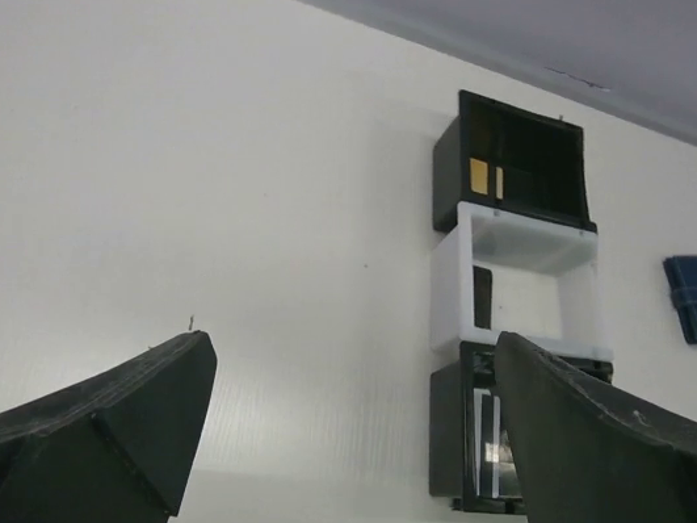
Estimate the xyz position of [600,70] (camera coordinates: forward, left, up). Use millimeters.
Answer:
(671, -329, 249)

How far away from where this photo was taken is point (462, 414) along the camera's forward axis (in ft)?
1.226

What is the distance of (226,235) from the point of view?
451 mm

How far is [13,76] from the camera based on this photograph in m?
0.459

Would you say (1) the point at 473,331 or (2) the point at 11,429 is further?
(1) the point at 473,331

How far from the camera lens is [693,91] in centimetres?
67.9

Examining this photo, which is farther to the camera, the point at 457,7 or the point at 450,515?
the point at 457,7

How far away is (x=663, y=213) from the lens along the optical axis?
2.062 ft

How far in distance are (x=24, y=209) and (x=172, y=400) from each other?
0.376m

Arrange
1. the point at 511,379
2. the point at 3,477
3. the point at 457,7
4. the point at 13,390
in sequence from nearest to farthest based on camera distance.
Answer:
the point at 3,477 → the point at 511,379 → the point at 13,390 → the point at 457,7

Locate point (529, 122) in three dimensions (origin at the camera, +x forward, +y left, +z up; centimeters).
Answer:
(50.5, -17.6, 13.5)

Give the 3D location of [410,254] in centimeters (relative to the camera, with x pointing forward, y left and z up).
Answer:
(49.3, -5.8, 0.7)

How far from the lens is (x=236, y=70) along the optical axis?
1.729 feet

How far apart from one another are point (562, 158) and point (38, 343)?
49.6 centimetres

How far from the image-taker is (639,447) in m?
0.067

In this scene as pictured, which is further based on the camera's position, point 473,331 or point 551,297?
point 551,297

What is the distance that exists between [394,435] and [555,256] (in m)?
0.229

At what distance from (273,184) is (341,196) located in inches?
2.56

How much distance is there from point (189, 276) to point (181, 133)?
0.142 meters

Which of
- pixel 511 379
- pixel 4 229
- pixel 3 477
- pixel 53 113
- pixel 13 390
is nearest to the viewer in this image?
pixel 3 477

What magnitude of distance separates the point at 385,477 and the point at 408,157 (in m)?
0.314

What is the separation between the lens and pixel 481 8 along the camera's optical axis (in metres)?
0.616

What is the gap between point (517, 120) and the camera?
502mm
